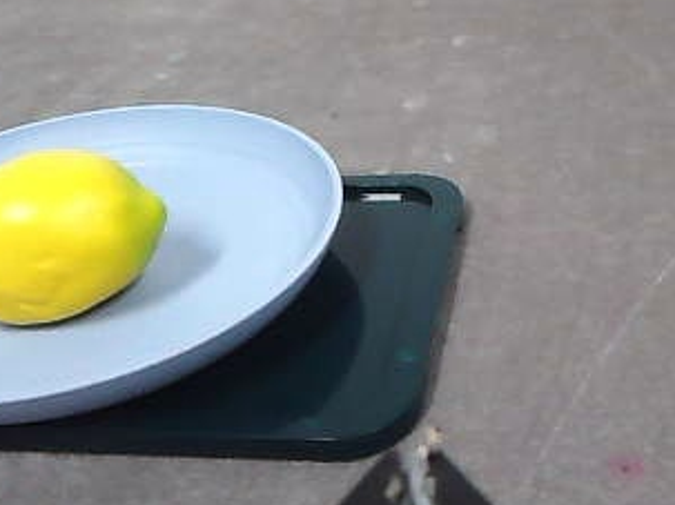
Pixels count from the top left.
<question>camera to the point at (500, 192) distance pls</question>
<answer>The distance between the lens and the point at (500, 192) is 420 millimeters.</answer>
<question>How much distance separates the camera from the point at (569, 125)?</question>
<answer>Measured from the camera, the point at (569, 125) is 464 millimeters away.</answer>
<question>is the point at (85, 85) behind the point at (248, 292) depth-wise</question>
<answer>yes</answer>
<question>Does the camera see the point at (411, 23) at a greater distance than the point at (640, 119)?</question>
<answer>yes</answer>
<question>What distance is the point at (41, 274) from the camera at?</question>
<answer>From the viewpoint of this photo, the point at (41, 274) is 339 millimeters away.</answer>
